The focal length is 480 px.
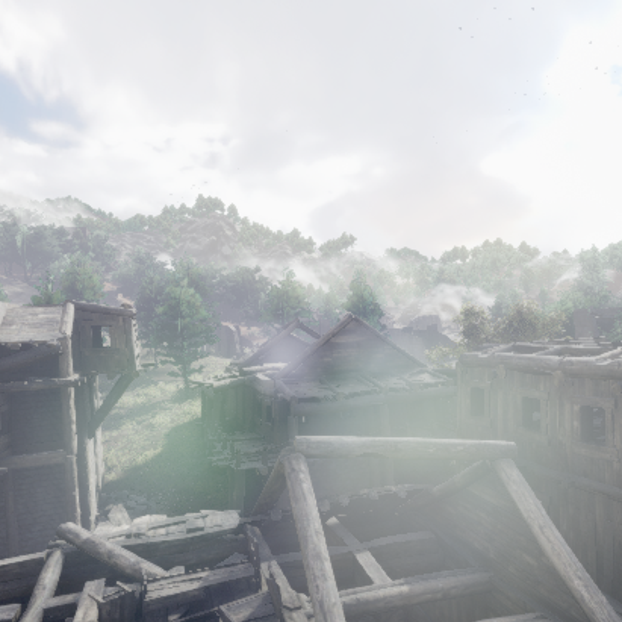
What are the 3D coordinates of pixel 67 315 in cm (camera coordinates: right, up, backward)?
(-969, -28, -2042)

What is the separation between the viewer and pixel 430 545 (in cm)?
1224

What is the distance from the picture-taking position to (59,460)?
1890 centimetres

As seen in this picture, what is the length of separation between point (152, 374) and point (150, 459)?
21380 millimetres

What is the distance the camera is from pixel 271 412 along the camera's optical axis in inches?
936

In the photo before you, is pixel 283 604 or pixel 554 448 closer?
pixel 283 604

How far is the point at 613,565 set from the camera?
34.0 ft

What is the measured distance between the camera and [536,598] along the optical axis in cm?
913

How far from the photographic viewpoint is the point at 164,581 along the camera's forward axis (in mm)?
9916

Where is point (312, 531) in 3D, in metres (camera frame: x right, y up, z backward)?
(0.06, -3.82, -8.25)

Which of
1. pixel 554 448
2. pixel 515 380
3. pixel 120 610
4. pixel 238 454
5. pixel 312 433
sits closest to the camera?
pixel 120 610

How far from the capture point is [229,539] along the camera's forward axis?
13456 millimetres

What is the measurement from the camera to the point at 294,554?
38.2ft

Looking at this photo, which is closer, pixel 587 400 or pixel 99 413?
pixel 587 400

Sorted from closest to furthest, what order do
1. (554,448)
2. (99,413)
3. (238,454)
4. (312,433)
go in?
(554,448) → (238,454) → (99,413) → (312,433)

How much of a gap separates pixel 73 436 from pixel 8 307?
6.30 meters

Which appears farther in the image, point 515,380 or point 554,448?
point 515,380

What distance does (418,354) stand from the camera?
70697mm

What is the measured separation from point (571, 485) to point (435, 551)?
385cm

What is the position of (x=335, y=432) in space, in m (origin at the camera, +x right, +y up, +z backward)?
(1.31, -6.16, -24.06)

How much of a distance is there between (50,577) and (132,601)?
3.28m

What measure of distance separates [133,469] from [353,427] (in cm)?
1238

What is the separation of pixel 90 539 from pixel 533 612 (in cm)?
1023
